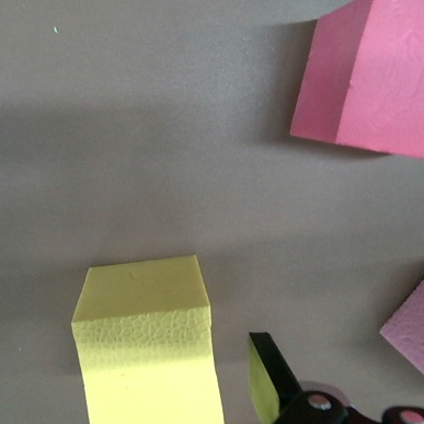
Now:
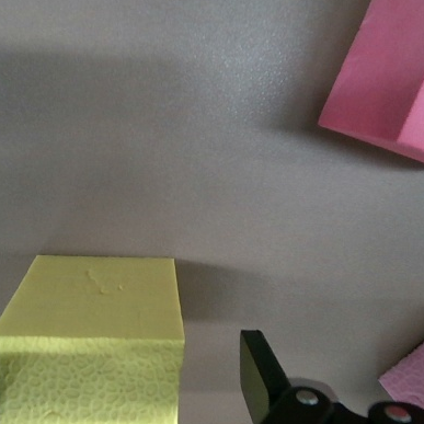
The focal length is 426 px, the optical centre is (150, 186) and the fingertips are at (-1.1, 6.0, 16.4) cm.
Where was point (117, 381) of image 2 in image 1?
[166, 344]
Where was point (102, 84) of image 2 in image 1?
[121, 130]
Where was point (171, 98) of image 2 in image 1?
[174, 131]
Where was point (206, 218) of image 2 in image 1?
[216, 219]
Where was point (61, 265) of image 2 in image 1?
[110, 271]
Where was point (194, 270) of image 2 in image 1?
[213, 261]
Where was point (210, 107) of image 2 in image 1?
[206, 134]
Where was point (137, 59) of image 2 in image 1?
[144, 107]
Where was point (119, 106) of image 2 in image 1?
[136, 144]
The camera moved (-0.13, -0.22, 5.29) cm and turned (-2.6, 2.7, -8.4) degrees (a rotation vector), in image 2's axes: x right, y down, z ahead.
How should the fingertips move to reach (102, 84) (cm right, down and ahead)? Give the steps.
Match in image 1: (121, 130)
Lens distortion: small
Corrected for the turn = (121, 130) rotated by (2.6, -2.7, 8.4) degrees = (111, 105)
Parallax in y = 105 - 84 = 21 px
Pixels from centre = 105 - 186 = -81 px
Depth = (focal length * move down - pixels from centre * move ahead) / parallax = (426 * (-0.22) - (-81) * 5.29) / 21 = (-93.72 - (-428.49)) / 21 = 334.77 / 21 = 15.9 cm
Right of the camera = (x - centre x) * depth / focal length = (102 - 150) * 15.9 / 426 = -1.8 cm
Down from the camera = (y - centre y) * depth / focal length = (84 - 186) * 15.9 / 426 = -3.8 cm
Offset = (right, down, depth) - fingertips = (-1.8, -3.8, 15.9) - (-1.1, 6.0, 16.4) = (-0.7, -9.8, -0.5) cm
Is that point where the fingertips would close? no
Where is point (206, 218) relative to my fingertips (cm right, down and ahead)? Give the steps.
Match in image 1: (216, 219)
Lens distortion: small
Corrected for the turn = (216, 219) rotated by (2.6, -2.7, 8.4) degrees = (191, 207)
Parallax in x = 191 - 206 = -15 px
Pixels from centre = 191 - 150 = 41 px
Depth = (focal length * move right - pixels from centre * move ahead) / parallax = (426 * (-0.13) - 41 * 5.29) / (-15) = (-55.38 - 216.89) / (-15) = -272.27 / (-15) = 18.2 cm
Right of the camera = (x - centre x) * depth / focal length = (206 - 150) * 18.2 / 426 = 2.4 cm
Down from the camera = (y - centre y) * depth / focal length = (218 - 186) * 18.2 / 426 = 1.4 cm
Offset = (right, down, depth) - fingertips = (2.4, 1.4, 18.2) - (-1.1, 6.0, 16.4) = (3.5, -4.6, 1.8) cm
Is that point where the fingertips would close? no
